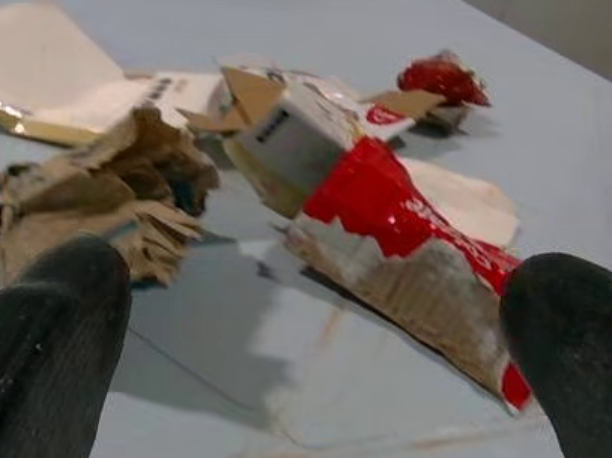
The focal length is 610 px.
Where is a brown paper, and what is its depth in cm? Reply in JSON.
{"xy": [118, 186], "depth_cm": 16.6}
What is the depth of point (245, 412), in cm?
19.1
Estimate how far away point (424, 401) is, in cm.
20.6
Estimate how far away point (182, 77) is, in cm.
37.6
